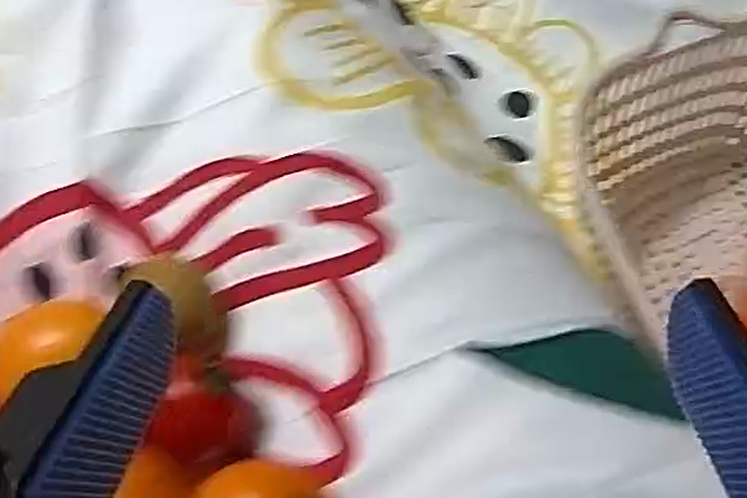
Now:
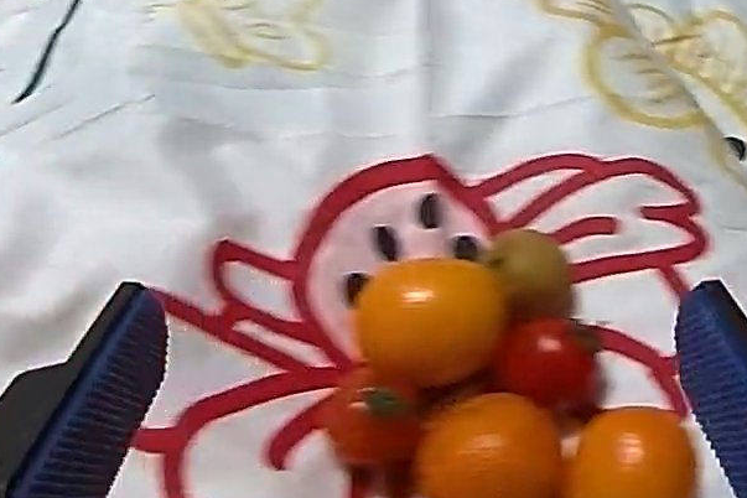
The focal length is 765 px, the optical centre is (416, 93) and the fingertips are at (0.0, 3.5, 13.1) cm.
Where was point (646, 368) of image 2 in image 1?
[310, 402]
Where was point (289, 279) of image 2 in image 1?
out of view
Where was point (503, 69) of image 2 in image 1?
[173, 71]
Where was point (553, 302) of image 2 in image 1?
[195, 336]
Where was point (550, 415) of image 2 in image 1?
[181, 468]
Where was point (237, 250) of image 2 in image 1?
out of view
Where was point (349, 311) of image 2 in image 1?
out of view
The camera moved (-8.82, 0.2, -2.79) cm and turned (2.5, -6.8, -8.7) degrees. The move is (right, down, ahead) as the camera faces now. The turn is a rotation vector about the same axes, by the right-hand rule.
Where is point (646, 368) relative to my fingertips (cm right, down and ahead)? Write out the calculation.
Same point in image 1: (310, 402)
Lens distortion: too large to triangulate
Depth ≈ 21.4 cm
Right of the camera ≈ 7.0 cm
Down from the camera ≈ 8.3 cm
Offset = (right, down, depth) - fingertips = (7.0, 8.3, 21.4) - (0.0, 3.5, 13.1) = (7.0, 4.8, 8.3) cm
Between the fingers? no
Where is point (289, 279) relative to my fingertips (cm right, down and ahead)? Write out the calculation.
Same point in image 1: out of view, so can't triangulate
Depth ≈ 22.9 cm
Right of the camera ≈ -3.9 cm
Down from the camera ≈ 5.7 cm
Offset = (right, down, depth) - fingertips = (-3.9, 5.7, 22.9) - (0.0, 3.5, 13.1) = (-3.9, 2.2, 9.8) cm
Between the fingers? no
